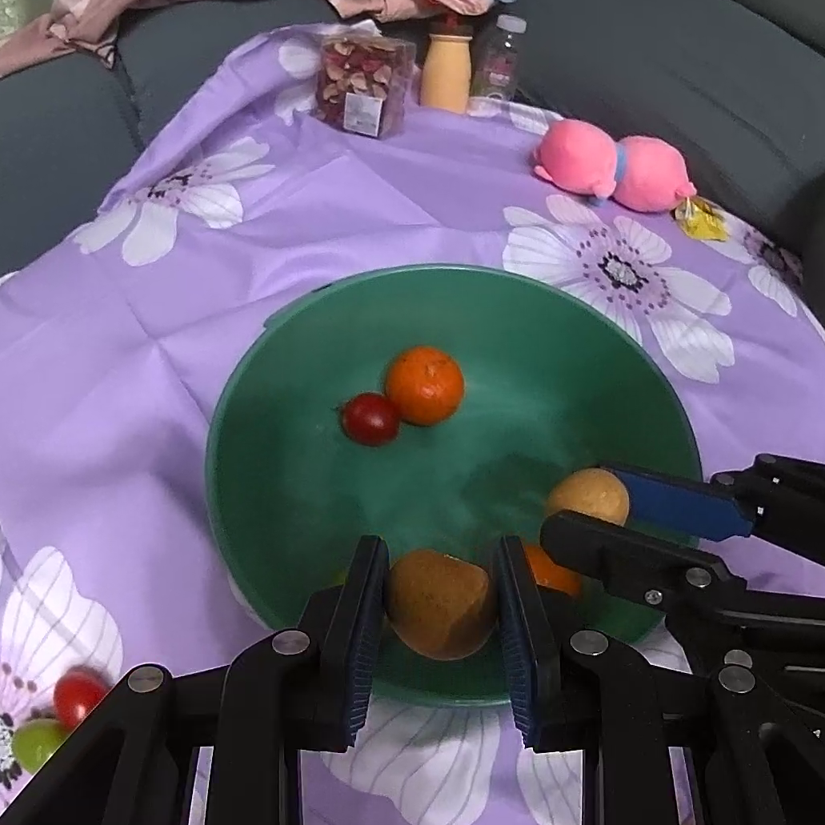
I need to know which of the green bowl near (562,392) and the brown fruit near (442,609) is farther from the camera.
green bowl
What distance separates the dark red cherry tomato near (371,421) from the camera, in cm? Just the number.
25.7
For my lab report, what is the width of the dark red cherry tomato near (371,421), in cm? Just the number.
3.2
